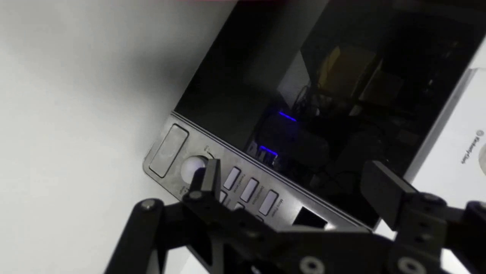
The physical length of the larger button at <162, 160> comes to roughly 0.06 m.
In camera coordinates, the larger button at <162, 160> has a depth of 0.29 m.
